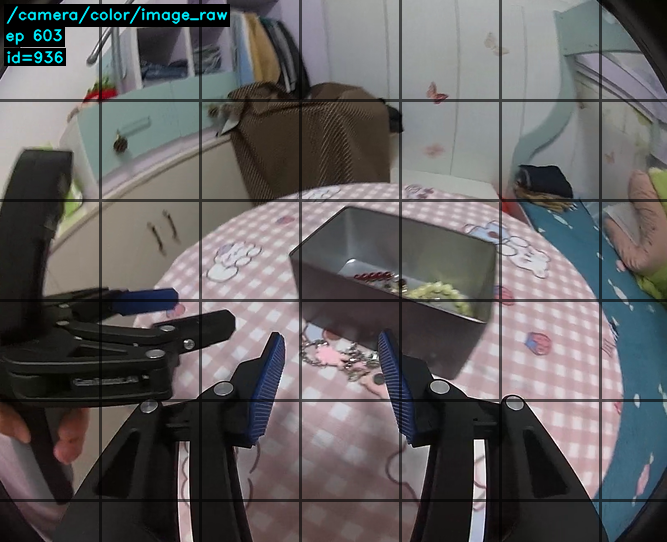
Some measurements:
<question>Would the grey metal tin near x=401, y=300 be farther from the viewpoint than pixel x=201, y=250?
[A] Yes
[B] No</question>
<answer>[B]</answer>
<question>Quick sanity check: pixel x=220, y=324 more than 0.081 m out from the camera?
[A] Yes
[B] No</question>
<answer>[A]</answer>
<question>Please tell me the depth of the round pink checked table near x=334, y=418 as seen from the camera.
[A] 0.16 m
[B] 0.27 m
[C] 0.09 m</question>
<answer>[A]</answer>
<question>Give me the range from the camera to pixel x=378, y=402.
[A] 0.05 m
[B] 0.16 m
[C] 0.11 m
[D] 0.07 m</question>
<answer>[B]</answer>
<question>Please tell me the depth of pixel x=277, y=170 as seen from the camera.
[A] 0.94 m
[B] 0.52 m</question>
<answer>[A]</answer>
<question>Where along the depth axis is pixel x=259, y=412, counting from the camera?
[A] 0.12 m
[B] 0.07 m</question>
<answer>[B]</answer>
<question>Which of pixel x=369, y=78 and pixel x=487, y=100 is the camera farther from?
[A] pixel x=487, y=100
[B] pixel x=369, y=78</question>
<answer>[B]</answer>
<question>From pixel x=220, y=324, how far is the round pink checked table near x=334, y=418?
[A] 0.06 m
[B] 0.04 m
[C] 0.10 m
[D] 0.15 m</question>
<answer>[C]</answer>
